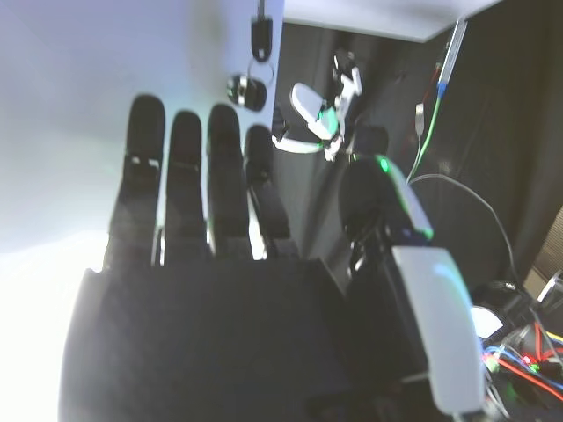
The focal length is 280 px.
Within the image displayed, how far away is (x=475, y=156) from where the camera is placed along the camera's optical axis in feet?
2.68

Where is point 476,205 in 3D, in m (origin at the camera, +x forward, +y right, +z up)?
(0.891, 0.628, 0.070)

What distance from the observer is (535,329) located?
32.5 cm

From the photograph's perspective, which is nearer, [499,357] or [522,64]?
[499,357]

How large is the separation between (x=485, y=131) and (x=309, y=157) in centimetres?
51.2

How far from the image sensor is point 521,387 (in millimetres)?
260

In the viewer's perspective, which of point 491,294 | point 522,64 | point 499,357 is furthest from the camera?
point 522,64

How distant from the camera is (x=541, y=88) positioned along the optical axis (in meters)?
0.71

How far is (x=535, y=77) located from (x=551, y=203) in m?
0.43

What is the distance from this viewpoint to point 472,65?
696mm

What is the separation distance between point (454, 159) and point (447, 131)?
93 mm

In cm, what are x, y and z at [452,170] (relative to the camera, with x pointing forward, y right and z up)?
(84.4, 51.9, 17.1)

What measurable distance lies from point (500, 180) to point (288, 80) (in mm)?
727

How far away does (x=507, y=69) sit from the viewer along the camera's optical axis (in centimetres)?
69.6

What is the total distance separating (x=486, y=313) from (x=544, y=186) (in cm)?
76.9

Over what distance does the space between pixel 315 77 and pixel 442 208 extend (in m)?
0.59

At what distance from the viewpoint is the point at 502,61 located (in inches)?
27.10

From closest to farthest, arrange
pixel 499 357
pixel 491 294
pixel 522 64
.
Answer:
pixel 499 357
pixel 491 294
pixel 522 64

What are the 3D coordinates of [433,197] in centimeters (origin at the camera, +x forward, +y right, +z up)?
(88.3, 47.7, 9.4)

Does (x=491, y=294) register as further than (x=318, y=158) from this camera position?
No

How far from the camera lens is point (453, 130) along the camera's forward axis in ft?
2.57

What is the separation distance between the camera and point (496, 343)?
29.3 centimetres
